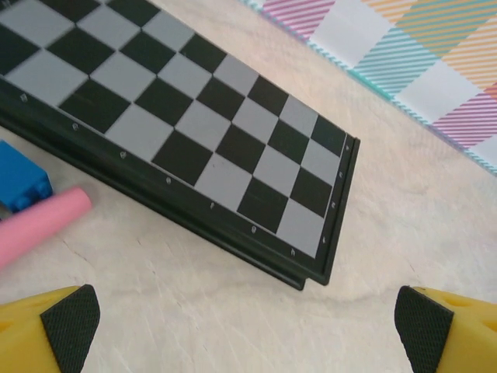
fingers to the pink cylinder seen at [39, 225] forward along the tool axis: 11 centimetres
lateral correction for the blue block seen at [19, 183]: Left
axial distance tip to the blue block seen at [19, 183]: 12 centimetres
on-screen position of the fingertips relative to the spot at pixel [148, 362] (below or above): Above
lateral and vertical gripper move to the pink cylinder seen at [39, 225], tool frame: 14 centimetres left, 4 centimetres down
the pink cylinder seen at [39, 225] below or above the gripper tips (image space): Above
